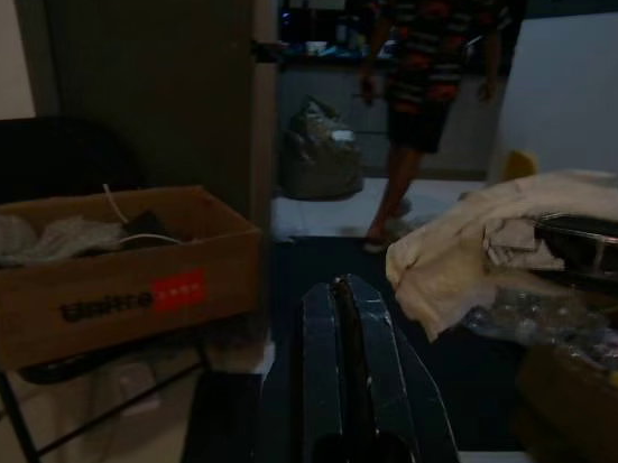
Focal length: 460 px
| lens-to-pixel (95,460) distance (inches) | 37.6 |
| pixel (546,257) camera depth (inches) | 7.7 |
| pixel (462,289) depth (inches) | 8.6 |
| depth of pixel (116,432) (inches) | 40.2 |
